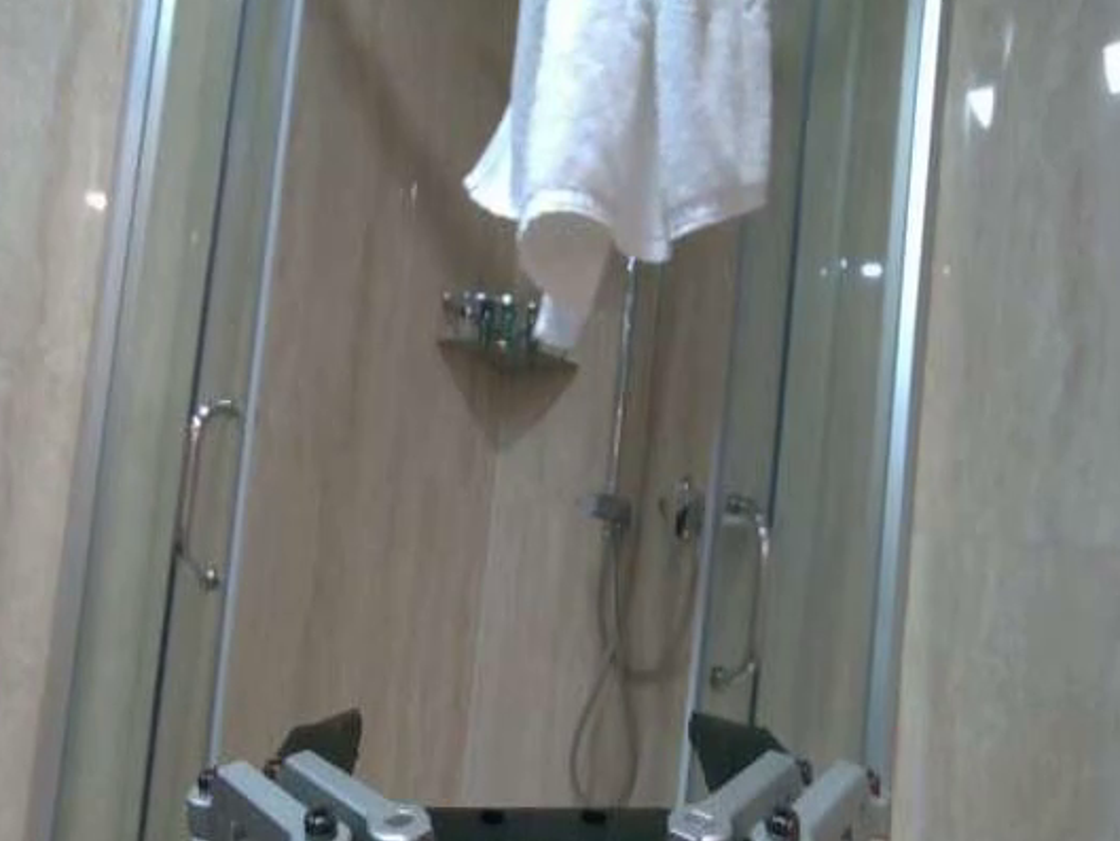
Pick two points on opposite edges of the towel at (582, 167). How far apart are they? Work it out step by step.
Real size ≈ 29.6 cm
Endpoints: (477, 167), (767, 167)
Size in the image = 767 − 477 = 290 px
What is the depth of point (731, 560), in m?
0.725
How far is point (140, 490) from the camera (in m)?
1.071
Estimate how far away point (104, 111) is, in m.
1.044
